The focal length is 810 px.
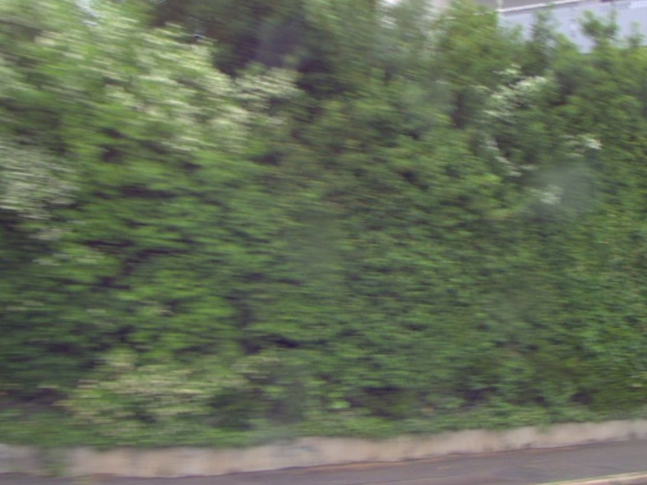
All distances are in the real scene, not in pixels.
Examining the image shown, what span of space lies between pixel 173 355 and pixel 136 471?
4.26 ft

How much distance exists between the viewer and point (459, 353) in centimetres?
1057

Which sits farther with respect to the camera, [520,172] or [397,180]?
[520,172]

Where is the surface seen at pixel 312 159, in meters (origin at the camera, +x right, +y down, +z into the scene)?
(-0.14, -0.95, 9.93)

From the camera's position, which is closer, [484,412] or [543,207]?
[484,412]

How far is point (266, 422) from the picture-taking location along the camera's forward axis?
8908 mm

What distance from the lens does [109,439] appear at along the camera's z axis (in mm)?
8044

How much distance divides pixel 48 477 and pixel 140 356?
151cm

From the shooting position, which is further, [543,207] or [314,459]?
[543,207]

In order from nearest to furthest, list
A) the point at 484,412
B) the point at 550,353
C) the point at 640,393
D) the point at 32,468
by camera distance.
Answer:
the point at 32,468
the point at 484,412
the point at 550,353
the point at 640,393

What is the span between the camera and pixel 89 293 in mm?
8409

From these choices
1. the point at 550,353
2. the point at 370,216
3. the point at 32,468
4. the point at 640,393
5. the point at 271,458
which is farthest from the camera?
the point at 640,393

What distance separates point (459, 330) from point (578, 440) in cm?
270

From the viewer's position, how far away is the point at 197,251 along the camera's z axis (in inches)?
346

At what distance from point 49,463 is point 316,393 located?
10.2ft

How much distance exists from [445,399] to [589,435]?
2962 mm

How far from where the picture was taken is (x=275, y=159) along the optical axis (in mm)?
9620

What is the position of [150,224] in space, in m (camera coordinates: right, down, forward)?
(-1.86, -0.18, 8.59)

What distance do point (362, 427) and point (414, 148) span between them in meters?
3.49

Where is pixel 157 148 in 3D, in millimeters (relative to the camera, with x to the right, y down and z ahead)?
(-1819, -983, 8858)

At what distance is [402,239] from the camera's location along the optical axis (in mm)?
10304

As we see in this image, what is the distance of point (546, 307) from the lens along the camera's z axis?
38.4 feet

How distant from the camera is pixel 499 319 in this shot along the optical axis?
36.6ft
